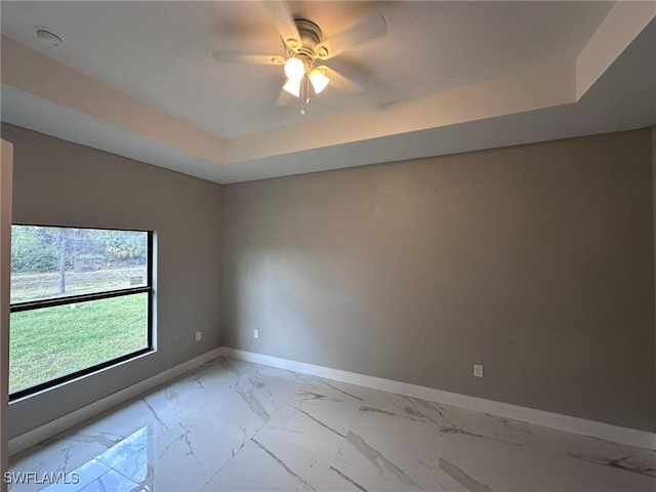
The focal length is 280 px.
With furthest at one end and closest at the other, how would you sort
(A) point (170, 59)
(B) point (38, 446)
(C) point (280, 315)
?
1. (C) point (280, 315)
2. (B) point (38, 446)
3. (A) point (170, 59)

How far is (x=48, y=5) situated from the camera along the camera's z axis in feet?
4.62

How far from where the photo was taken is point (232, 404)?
8.92 ft

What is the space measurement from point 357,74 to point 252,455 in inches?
113

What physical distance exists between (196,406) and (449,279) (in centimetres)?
278

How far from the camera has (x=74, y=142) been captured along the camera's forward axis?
244 centimetres

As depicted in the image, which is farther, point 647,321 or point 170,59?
point 647,321

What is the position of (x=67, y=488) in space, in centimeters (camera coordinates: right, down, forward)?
(-167, 156, 178)

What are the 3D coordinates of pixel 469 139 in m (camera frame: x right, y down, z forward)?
(1.24, -0.93, 2.41)

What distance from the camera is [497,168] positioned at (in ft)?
8.48

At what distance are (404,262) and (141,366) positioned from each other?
3.03m

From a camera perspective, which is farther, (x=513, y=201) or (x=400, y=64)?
(x=513, y=201)

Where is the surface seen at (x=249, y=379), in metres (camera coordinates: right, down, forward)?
(-0.91, 1.56, 3.23)

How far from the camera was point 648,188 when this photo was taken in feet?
7.02

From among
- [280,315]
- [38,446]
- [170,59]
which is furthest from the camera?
[280,315]

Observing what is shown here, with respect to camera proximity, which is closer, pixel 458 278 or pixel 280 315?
pixel 458 278

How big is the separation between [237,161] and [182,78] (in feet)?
3.45

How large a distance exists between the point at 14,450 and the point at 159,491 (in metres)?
1.29

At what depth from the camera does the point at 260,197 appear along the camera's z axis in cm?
372

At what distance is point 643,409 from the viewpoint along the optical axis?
2.15 meters

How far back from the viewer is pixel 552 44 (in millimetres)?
1665

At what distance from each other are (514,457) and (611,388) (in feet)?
3.34

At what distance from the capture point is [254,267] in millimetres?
3768
